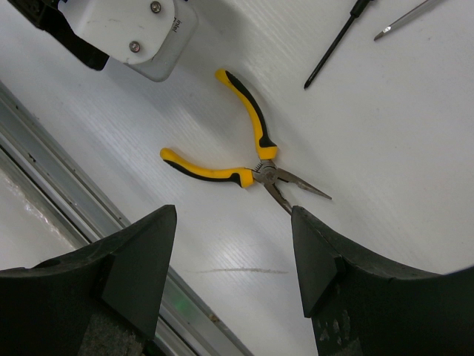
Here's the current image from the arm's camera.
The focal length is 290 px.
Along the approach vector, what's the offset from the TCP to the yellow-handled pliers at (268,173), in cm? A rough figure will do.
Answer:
9 cm
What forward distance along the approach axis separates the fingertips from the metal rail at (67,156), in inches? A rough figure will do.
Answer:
5 in
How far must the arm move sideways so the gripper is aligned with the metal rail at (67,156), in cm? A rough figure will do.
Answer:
left: 18 cm
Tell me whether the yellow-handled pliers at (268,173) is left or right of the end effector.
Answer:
right
